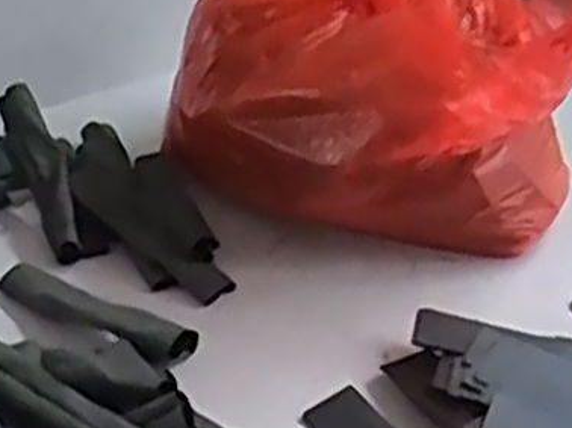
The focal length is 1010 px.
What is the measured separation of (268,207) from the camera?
872mm

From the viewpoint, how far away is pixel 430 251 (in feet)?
2.77

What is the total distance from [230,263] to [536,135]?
28.6 cm

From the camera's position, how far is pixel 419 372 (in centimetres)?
71.7

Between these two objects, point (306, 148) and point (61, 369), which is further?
point (306, 148)

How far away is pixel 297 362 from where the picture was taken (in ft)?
2.50

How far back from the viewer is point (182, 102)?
874mm

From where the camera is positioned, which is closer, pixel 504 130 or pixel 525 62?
pixel 525 62

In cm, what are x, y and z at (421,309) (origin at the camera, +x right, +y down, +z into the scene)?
(10.4, 7.3, 76.8)

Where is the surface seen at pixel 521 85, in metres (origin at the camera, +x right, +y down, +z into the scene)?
(0.181, -0.099, 0.765)

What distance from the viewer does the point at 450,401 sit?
0.68 m

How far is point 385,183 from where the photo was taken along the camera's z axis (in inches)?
29.90

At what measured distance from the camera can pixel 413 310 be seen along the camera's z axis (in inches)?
31.02

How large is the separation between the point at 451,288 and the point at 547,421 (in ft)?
0.64

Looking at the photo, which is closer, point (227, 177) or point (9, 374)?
point (9, 374)

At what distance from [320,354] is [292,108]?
189 mm

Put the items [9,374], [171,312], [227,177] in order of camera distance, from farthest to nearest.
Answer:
[227,177]
[171,312]
[9,374]

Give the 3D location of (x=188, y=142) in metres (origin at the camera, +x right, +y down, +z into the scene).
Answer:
(-0.086, -0.063, 0.901)

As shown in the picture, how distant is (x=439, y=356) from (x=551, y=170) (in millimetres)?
266

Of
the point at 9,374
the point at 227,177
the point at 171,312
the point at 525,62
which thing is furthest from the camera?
the point at 227,177

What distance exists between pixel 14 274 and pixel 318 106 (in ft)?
0.93

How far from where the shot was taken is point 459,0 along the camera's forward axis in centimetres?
77.6

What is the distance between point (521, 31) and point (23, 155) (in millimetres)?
451
